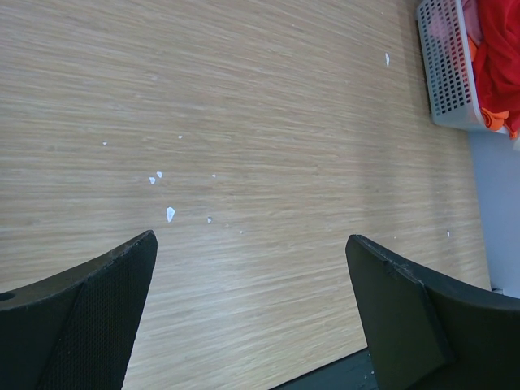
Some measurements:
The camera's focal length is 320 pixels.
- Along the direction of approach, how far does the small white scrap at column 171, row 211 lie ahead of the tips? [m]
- 0.131 meters
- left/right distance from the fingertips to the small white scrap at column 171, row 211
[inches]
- 3.7 inches to the left
